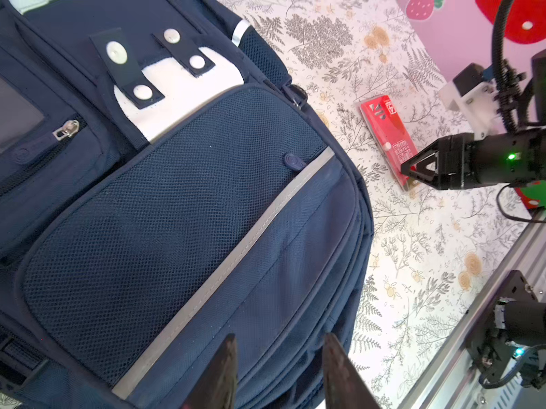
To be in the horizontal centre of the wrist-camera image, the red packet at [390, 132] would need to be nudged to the left.
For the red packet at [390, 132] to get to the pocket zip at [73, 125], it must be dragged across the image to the left.
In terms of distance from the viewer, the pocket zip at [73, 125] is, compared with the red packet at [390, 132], closer.
